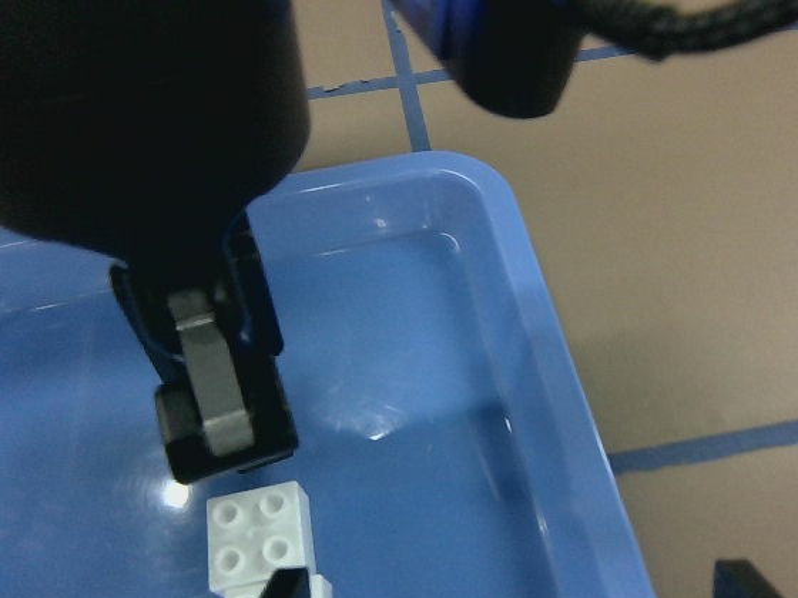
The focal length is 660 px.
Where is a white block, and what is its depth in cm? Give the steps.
Location: (258, 527)
Opposite edges: (208, 548), (310, 526)
Apparent size = sqrt((310 - 208)^2 + (548 - 526)^2) = 104 px
Physical size: about 3.6 cm
Depth = focal length * physical size / apparent size = 660 * 3.6 / 104 = 22.8 cm
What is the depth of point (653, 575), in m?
0.251
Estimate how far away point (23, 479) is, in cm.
27.6
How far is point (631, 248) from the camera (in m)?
0.316
